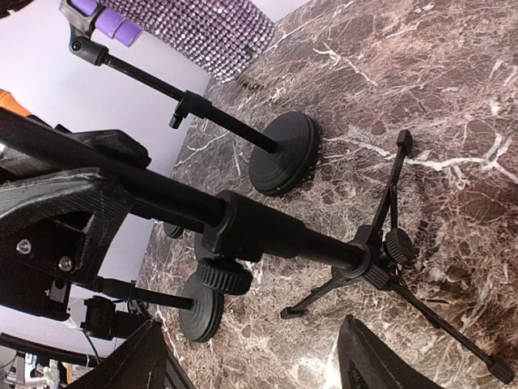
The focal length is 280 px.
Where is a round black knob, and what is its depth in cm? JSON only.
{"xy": [222, 275], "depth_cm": 9.7}
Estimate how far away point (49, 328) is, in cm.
57.8
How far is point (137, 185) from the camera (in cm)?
7.9
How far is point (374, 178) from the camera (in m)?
0.231
